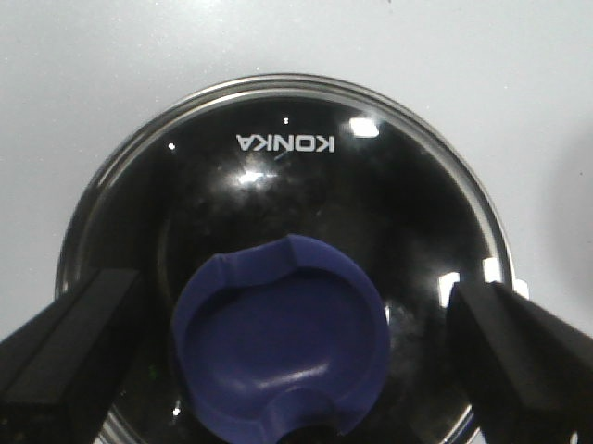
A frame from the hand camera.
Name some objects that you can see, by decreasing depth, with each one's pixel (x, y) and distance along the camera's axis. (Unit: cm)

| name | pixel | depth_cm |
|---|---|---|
| blue plastic cap | [271, 340] | 12.7 |
| black round Konka appliance | [272, 259] | 12.5 |

